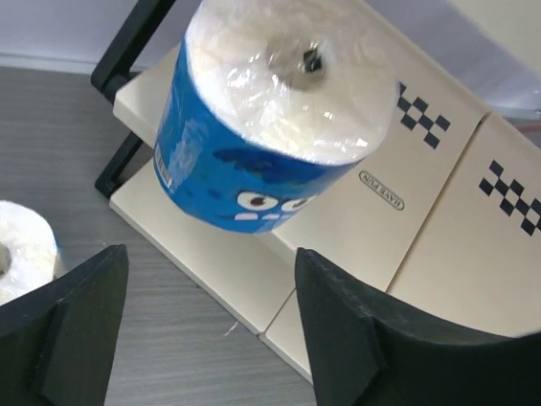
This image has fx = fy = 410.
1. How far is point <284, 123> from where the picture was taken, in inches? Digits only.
7.2
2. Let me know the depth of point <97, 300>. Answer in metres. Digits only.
0.106
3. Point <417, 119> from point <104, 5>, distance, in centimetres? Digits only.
36.3
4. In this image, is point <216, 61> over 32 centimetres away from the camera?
no
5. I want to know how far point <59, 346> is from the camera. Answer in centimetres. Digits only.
8.0
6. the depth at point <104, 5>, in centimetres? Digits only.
45.7
